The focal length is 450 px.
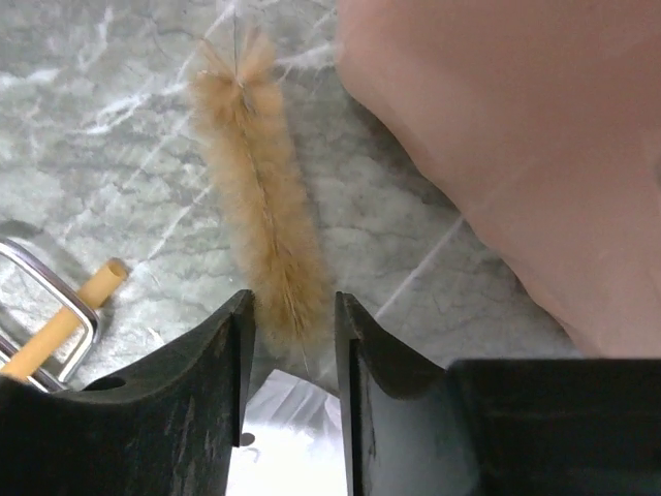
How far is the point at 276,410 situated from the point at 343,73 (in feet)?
0.383

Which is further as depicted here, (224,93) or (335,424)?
(335,424)

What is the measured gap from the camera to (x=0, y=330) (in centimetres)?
13.6

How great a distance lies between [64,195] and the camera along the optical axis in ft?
0.441

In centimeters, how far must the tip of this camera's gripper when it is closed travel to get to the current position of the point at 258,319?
1.5

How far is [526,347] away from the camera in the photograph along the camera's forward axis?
0.594ft

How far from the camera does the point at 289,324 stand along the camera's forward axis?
0.156 m

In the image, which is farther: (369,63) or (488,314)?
(488,314)

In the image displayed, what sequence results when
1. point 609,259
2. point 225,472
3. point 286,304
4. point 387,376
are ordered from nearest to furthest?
point 387,376
point 225,472
point 286,304
point 609,259

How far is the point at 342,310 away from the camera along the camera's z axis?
12.5cm

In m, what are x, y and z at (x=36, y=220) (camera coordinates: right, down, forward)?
(-0.091, -0.008, 0.134)

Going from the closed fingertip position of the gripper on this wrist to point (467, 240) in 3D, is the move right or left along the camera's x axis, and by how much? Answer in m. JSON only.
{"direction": "right", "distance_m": 0.062}

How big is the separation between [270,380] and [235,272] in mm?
41

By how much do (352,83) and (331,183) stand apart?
0.033 m

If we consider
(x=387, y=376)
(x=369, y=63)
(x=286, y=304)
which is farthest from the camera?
(x=286, y=304)

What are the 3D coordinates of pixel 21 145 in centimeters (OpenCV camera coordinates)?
(-9.3, -3.1, 12.9)

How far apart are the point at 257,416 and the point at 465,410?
131mm

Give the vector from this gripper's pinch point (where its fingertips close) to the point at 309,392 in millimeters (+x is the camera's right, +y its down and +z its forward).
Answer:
(4, 33, 11)

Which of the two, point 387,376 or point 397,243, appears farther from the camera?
point 397,243

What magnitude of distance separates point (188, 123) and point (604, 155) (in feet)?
0.488

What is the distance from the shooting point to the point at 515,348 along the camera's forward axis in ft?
0.591

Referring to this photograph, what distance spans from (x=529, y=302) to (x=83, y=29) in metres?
0.180

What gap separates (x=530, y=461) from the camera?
3.2cm

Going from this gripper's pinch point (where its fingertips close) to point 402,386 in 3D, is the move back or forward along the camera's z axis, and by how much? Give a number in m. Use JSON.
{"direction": "back", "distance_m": 0.080}

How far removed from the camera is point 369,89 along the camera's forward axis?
140mm

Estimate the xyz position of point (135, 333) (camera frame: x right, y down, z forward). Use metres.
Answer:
(-0.065, 0.028, 0.146)

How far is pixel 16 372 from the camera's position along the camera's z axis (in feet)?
0.426
